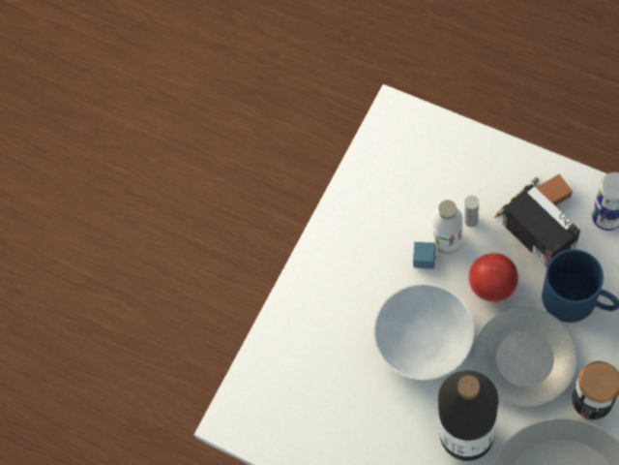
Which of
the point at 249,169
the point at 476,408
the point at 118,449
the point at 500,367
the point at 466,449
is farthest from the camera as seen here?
the point at 249,169

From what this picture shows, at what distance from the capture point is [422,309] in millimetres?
2102

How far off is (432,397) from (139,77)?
5.000 feet

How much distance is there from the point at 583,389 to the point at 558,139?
49.55 inches

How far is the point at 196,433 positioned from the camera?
2.076 metres

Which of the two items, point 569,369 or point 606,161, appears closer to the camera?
point 569,369

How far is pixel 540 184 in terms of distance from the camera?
2173mm

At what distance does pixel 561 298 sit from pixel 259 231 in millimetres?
1200

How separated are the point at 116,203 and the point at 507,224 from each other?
129.6cm

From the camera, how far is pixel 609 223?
6.862 feet

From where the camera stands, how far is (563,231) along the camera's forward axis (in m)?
2.051

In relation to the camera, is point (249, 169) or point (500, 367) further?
point (249, 169)

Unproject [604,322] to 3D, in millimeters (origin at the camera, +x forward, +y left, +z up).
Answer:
(2070, -492, -149)

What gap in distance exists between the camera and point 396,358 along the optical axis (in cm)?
206.9

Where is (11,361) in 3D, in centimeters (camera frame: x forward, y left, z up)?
(300.3, 72.0, -31.2)

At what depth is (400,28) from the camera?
3224 millimetres

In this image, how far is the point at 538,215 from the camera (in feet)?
6.778
